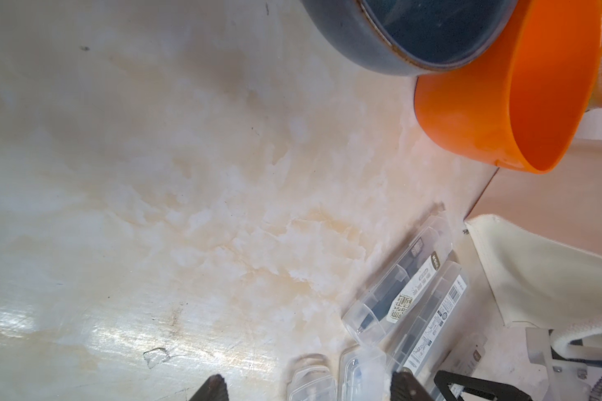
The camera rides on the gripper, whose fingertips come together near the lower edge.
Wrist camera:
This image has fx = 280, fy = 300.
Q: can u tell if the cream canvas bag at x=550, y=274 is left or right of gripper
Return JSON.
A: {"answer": "right"}
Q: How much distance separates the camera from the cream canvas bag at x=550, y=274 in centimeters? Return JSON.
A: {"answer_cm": 27}
